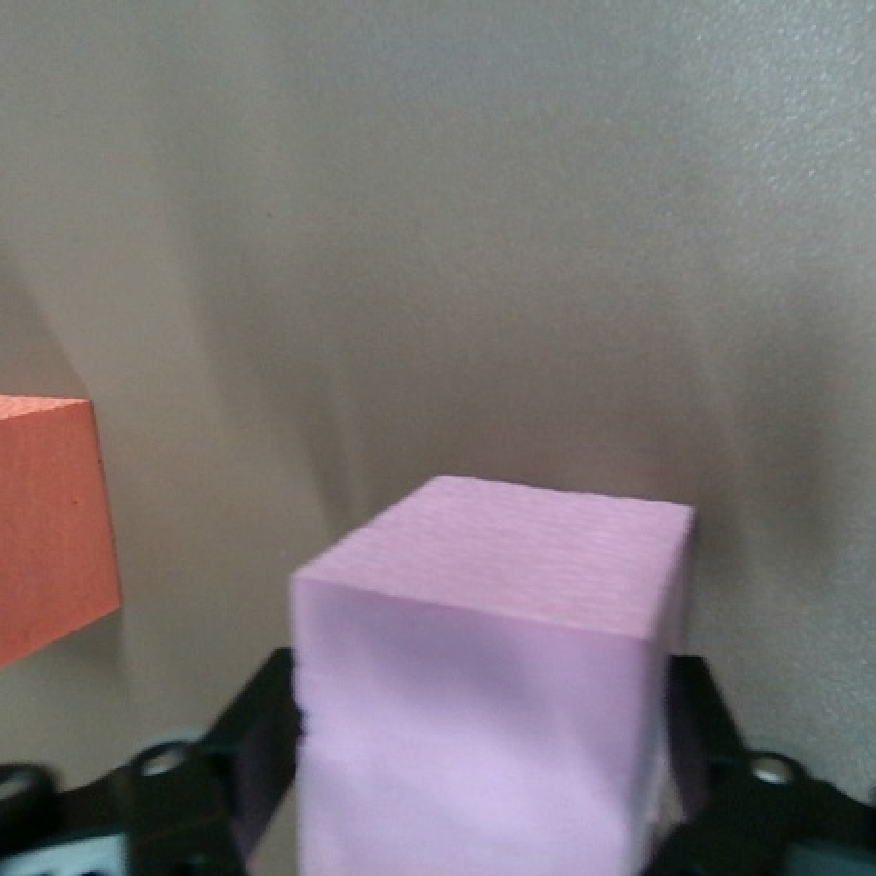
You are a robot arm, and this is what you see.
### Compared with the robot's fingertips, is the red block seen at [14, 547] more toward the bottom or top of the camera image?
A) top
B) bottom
A) top

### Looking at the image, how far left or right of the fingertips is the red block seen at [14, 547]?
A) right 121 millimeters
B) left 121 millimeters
B) left 121 millimeters

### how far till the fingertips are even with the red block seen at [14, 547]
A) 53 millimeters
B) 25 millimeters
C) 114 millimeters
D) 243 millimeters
B) 25 millimeters

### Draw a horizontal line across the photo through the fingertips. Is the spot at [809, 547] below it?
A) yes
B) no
B) no

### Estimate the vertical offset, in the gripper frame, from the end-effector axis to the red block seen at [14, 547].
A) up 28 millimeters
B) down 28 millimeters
A) up 28 millimeters

